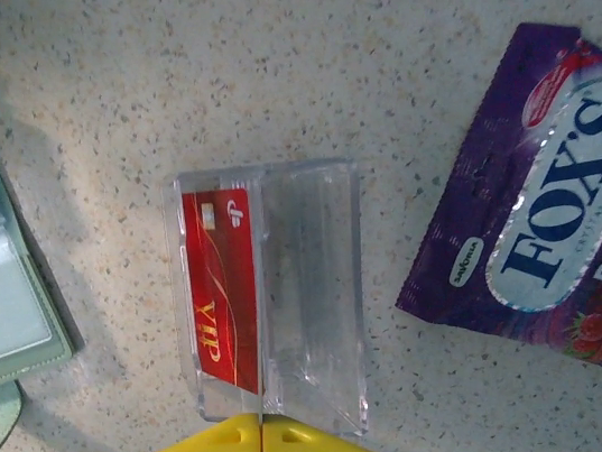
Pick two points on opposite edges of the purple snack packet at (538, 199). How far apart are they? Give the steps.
Actual size ≈ 12.9 cm
Opposite edges: (504, 336), (580, 37)
Size in the image = sqrt((580 - 504)^2 + (336 - 37)^2) = 309 px
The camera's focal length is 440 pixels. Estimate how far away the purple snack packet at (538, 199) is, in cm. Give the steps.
Distance from the camera = focal length * actual size / size in the image = 440 * 12.9 / 309 = 18.4 cm
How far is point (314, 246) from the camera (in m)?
0.215
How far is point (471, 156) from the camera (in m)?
0.198
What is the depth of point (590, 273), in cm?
17.9
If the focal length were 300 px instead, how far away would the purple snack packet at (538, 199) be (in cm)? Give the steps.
Distance from the camera = focal length * actual size / size in the image = 300 * 12.9 / 309 = 12.5 cm
